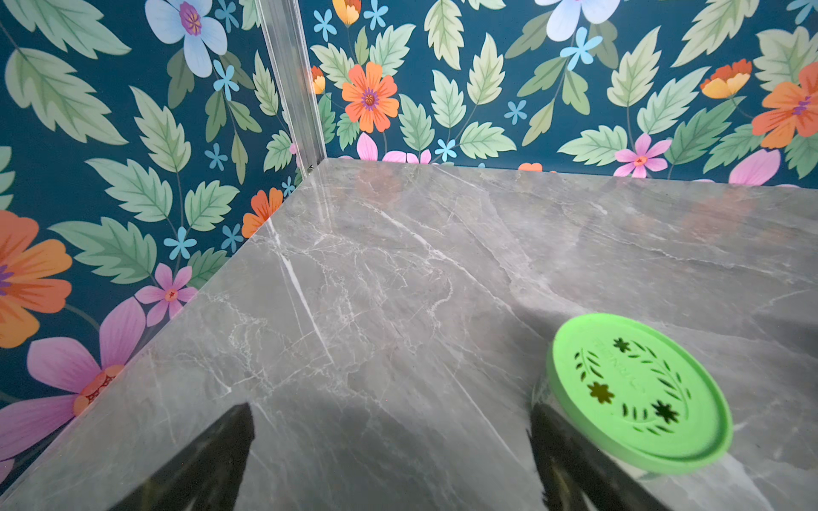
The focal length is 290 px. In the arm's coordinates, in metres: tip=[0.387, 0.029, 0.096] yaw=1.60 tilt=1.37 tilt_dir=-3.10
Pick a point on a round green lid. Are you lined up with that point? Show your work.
Round green lid: pixel (637, 394)
Spot straight below the gripper: (404, 498)
Offset right in the image ≈ 0.107 m
Offset up in the image ≈ 0.021 m
Image right, in the arm's axes = (cos(yaw), sin(yaw)) = (cos(1.60), sin(1.60)) = (-0.029, 1.000)
Image up, in the arm's axes = (-sin(yaw), cos(yaw)) = (-1.000, -0.029)
Move = offset right × image right + offset up × image up = 0.107 × (-0.029, 1.000) + 0.021 × (-1.000, -0.029) = (-0.024, 0.106) m
Target = tip + move = (0.387, 0.029) + (-0.024, 0.106) = (0.363, 0.135) m
Distance to move = √((-0.024)² + 0.106²) = 0.109 m
Lined up (within 0.02 m)? 0.109 ≥ 0.02, so no
